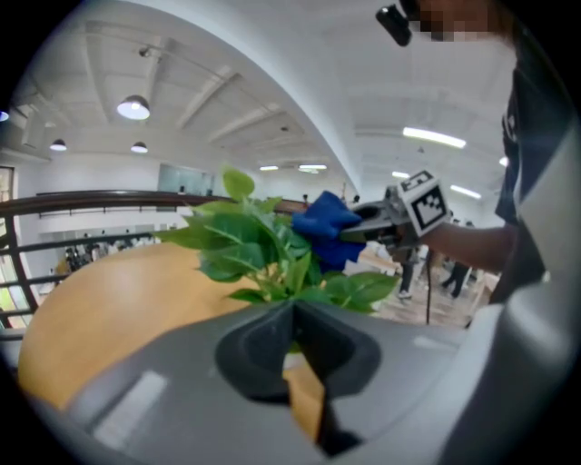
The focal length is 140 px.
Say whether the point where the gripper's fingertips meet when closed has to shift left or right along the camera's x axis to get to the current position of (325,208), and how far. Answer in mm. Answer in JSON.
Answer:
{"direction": "right", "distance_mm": 45}

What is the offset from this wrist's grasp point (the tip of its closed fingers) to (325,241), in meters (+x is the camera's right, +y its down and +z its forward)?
(0.046, -0.041, 0.111)

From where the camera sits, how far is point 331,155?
7.969 ft

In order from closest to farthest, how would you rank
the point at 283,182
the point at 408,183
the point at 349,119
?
the point at 408,183, the point at 349,119, the point at 283,182

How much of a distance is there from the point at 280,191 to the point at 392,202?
6.69 meters

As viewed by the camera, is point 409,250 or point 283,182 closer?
point 409,250

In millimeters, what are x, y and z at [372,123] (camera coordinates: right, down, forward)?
(2095, -2899, 2682)

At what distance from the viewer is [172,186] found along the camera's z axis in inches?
162.78

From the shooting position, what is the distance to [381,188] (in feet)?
16.07

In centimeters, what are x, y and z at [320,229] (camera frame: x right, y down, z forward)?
(4.4, -0.7, 20.9)

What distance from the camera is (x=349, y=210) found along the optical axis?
0.711ft

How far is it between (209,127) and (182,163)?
173.9 centimetres

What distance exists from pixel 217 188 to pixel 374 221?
273.30 inches

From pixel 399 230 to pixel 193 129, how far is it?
251.21 inches

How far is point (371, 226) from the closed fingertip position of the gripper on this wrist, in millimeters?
158

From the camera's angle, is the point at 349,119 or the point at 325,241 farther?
the point at 349,119

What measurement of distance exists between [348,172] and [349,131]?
102.5 cm

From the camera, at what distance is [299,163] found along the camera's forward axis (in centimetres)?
560.4

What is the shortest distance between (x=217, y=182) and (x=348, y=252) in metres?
6.96

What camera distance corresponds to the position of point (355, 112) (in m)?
2.51

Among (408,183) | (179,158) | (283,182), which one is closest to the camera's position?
(408,183)

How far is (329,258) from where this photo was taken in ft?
0.77

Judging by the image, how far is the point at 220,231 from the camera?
0.444 feet

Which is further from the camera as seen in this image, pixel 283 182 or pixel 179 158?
pixel 283 182

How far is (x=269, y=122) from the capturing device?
3.20m

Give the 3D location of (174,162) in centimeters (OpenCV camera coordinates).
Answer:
(-437.9, -267.7, 381.0)
